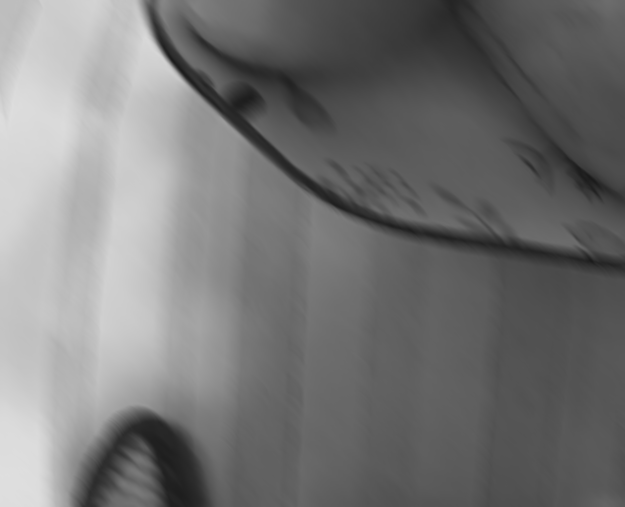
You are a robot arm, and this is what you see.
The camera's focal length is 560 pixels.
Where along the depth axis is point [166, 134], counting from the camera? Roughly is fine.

The camera sees point [166, 134] at a depth of 5 in.

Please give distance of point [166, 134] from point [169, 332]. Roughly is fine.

A straight line from point [166, 134] to point [169, 332] would be 2 in long.

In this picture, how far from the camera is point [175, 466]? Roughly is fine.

From the lens, point [175, 466] is about 5 in away.

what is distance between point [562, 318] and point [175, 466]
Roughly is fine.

The Euclidean distance from point [562, 318] to point [175, 466] measures 4 in.

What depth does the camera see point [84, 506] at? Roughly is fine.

In this image, the depth of point [84, 506] is roughly 4 in.

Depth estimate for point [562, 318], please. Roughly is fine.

The range from the camera to point [562, 318] is 5 in.

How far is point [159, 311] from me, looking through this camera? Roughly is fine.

Point [159, 311] appears at a camera distance of 5 in.

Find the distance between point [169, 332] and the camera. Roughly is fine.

Along the camera's viewing axis, point [169, 332] is 5 in out.

